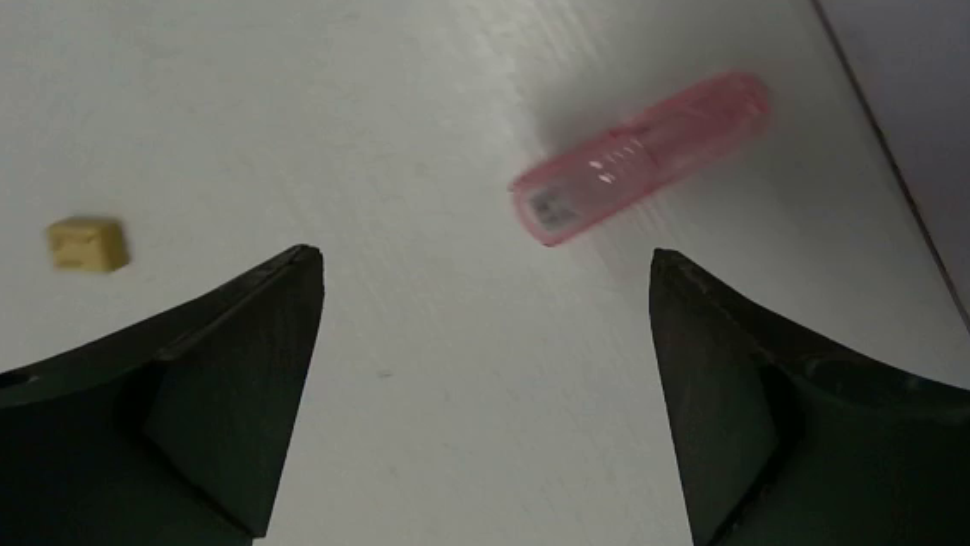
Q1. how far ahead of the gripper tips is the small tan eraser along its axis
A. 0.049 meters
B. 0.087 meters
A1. B. 0.087 meters

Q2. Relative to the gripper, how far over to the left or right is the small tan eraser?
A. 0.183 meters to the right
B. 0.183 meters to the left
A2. B. 0.183 meters to the left

